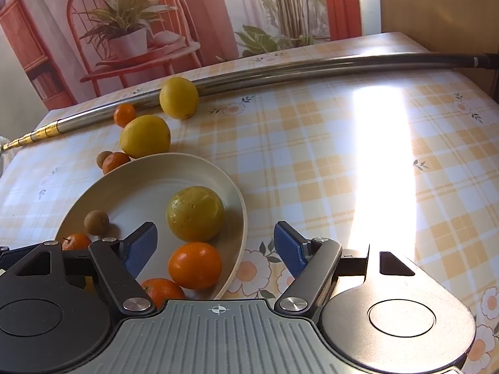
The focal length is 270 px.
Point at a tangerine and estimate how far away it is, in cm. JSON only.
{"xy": [195, 264], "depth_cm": 17.2}
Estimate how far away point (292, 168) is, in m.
0.255
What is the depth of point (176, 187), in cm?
27.1
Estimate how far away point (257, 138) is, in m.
0.303
